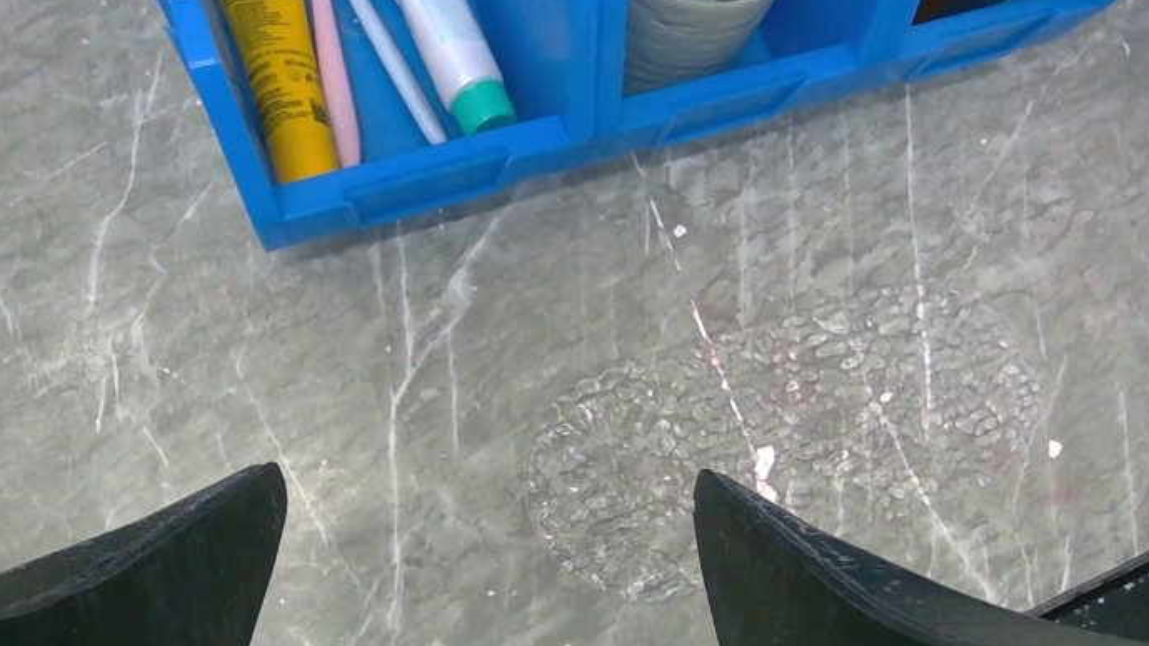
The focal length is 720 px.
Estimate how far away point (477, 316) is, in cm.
35.7
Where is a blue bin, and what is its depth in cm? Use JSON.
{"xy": [832, 45], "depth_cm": 34.5}
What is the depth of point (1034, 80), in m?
0.432
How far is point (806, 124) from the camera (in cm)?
40.2
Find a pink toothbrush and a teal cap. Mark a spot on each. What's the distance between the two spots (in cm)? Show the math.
Pink toothbrush: pixel (342, 129), depth ≈ 34.4 cm
Teal cap: pixel (484, 111), depth ≈ 33.4 cm
Gap in the image plane ≈ 6.9 cm
Depth gap = 34.4 - 33.4 = 1.0 cm
Distance = sqrt(gap in the image plane^2 + depth gap^2) = sqrt(6.9^2 + 1.0^2) = 7.0 cm
